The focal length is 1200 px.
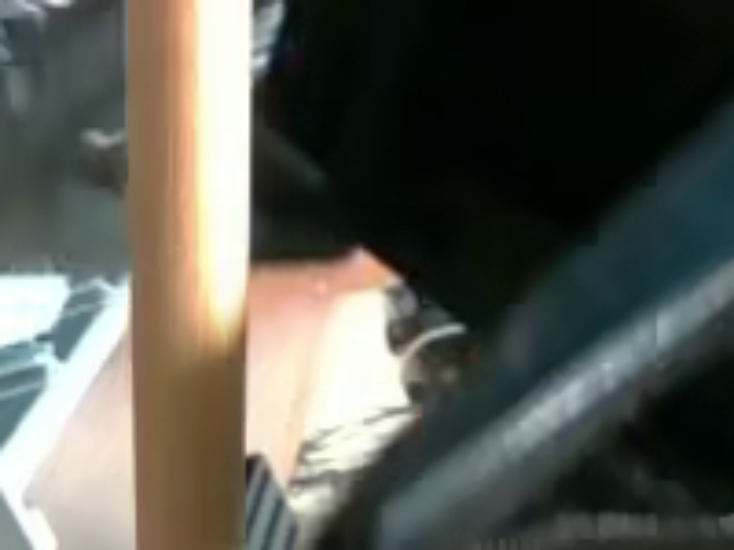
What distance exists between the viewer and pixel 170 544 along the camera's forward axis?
0.263 feet

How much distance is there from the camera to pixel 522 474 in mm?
81

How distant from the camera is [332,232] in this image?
0.485 ft

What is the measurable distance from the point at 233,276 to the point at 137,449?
0.014 metres

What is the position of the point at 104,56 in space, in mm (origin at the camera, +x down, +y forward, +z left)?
(-17, 92, 21)

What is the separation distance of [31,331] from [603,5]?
0.898 ft

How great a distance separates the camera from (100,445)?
1.817 ft

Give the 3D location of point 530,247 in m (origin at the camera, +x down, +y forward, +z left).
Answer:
(-0.003, 0.142, -0.018)

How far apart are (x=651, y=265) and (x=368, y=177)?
0.065 meters

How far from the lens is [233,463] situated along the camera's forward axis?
0.080 meters

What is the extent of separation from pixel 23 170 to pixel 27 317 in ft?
0.921

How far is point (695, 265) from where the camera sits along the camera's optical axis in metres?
0.083

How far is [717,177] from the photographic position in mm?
87

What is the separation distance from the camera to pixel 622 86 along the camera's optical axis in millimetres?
129

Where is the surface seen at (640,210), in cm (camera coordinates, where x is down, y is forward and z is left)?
(-0.4, 8.6, -1.8)

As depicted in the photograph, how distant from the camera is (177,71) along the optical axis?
69 mm

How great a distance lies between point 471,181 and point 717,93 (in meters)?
0.032

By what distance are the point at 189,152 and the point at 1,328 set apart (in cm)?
29.9
